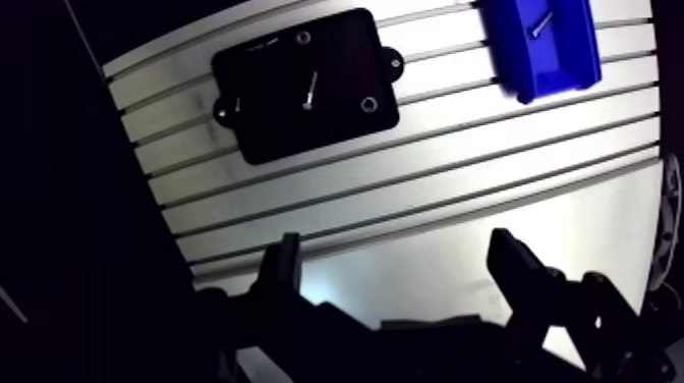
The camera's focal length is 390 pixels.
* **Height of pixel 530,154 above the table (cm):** 0
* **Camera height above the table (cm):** 48
